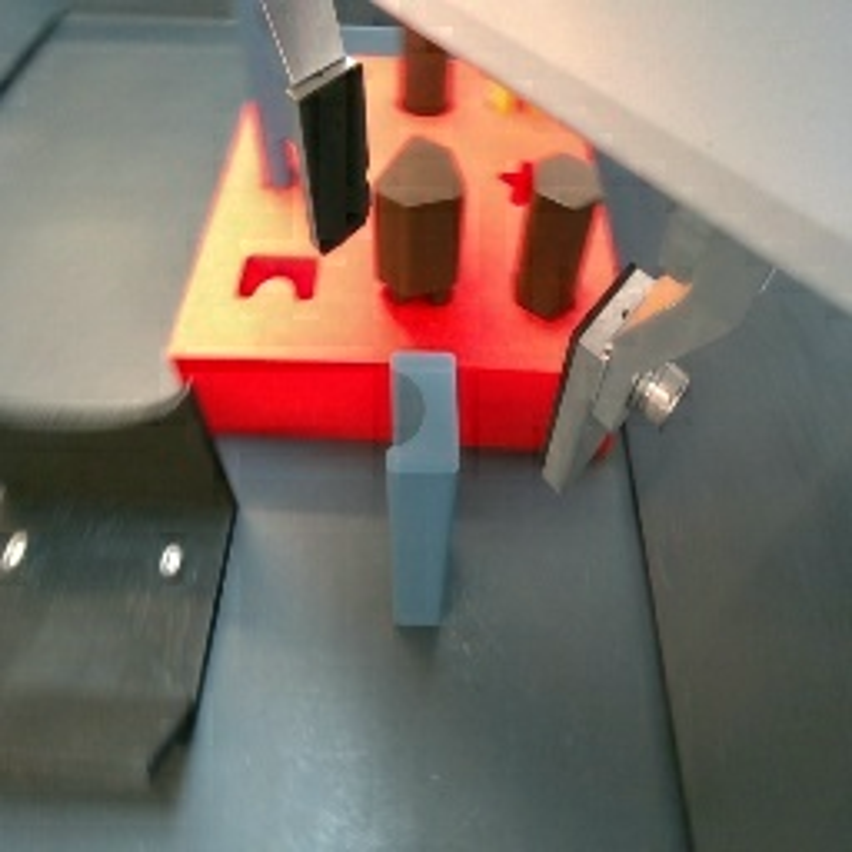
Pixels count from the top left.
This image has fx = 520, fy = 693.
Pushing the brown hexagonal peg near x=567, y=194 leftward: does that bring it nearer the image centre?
yes
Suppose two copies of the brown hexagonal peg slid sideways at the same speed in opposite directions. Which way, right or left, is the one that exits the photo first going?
right
